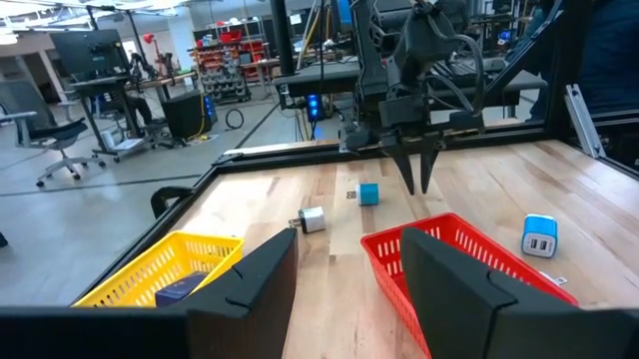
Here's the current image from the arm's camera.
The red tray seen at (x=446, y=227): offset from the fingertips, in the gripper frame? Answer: In the end effector's own frame, reaching the red tray seen at (x=446, y=227) takes a move of 125 millimetres to the right, 112 millimetres down and 220 millimetres forward.
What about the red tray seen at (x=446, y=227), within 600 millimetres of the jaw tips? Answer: yes
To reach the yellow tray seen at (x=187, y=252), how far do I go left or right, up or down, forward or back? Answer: It's 178 millimetres to the left, 162 millimetres down and 246 millimetres forward.
